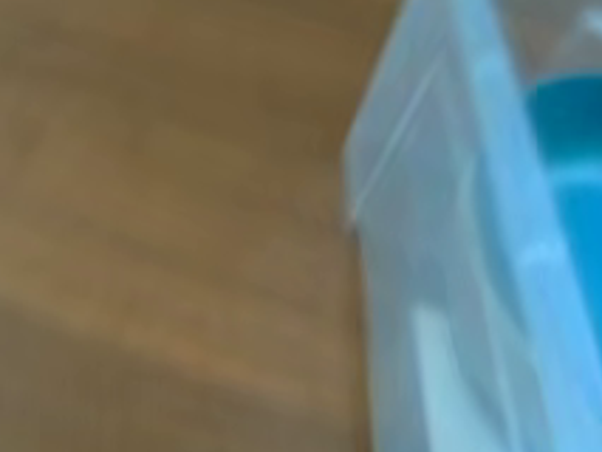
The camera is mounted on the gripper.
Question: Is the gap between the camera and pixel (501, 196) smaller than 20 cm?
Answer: Nope

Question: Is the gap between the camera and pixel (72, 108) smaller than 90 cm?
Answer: Yep

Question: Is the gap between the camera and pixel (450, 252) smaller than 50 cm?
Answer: Yep

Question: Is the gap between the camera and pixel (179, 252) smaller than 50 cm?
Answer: Yep

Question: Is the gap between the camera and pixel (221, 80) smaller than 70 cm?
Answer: Yep

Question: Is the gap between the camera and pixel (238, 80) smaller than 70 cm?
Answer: Yep

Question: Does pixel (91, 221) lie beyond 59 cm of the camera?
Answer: Nope

